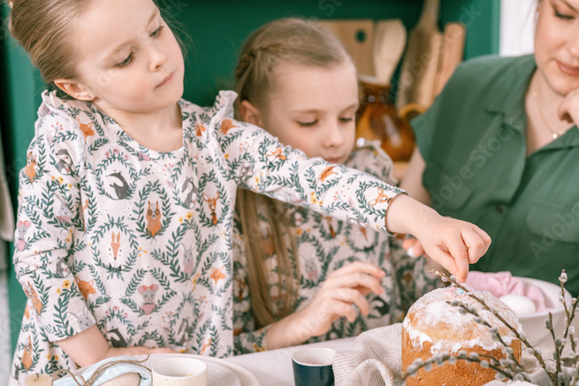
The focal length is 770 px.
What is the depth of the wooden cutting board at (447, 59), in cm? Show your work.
Opposite edges: (449, 22), (436, 95)
Real size ≈ 24.5 cm
Size in pixels = √((449 − 436)² + (95 − 22)²) = 74 px
Depth = focal length × real size / size in pixels = 770 × 24.5 / 74 = 254.9 cm
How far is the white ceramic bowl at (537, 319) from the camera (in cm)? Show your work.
Opposite edges: (536, 279), (536, 345)
Real size ≈ 10.5 cm
Size in pixels = 345 − 279 = 66 px
Depth = focal length × real size / size in pixels = 770 × 10.5 / 66 = 122.5 cm
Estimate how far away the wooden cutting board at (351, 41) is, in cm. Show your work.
Opposite edges: (359, 19), (359, 74)
Real size ≈ 19.0 cm
Size in pixels = 74 − 19 = 55 px
Depth = focal length × real size / size in pixels = 770 × 19.0 / 55 = 266.0 cm
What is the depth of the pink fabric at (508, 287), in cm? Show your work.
Opposite edges: (467, 276), (553, 307)
Real size ≈ 16.2 cm
Size in pixels = √((553 − 467)² + (307 − 276)²) = 91 px
Depth = focal length × real size / size in pixels = 770 × 16.2 / 91 = 137.1 cm
